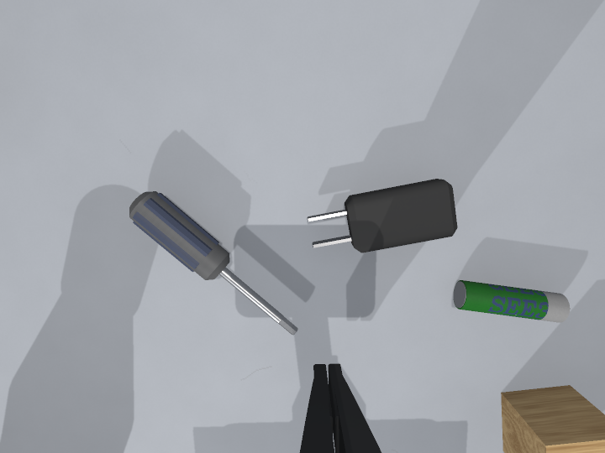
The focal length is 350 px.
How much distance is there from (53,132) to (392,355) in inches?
8.01

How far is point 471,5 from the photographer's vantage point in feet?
0.514

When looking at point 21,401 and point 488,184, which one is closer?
point 488,184

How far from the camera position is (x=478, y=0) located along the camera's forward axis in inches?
6.15

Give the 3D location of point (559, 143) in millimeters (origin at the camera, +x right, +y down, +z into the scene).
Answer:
(121, -40, 167)

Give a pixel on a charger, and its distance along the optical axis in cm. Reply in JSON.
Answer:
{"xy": [397, 216], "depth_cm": 15.5}

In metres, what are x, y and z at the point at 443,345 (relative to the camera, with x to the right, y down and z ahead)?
(0.074, 0.063, 0.186)

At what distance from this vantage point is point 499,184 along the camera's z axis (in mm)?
170

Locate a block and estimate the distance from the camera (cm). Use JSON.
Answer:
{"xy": [551, 422], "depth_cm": 16.6}

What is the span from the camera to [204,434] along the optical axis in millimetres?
197

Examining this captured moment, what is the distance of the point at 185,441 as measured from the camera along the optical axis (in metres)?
0.198

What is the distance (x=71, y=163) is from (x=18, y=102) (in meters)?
0.036

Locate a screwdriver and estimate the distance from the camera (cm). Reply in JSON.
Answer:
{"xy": [192, 246], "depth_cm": 16.0}

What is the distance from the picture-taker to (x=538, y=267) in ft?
0.583

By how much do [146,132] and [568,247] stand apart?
215mm

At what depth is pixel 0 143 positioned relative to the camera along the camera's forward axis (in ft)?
0.559

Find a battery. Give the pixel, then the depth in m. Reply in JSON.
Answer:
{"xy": [511, 301], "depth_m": 0.166}

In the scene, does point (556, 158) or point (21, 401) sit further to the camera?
point (21, 401)

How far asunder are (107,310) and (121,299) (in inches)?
0.40

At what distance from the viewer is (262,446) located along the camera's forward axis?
0.198 metres
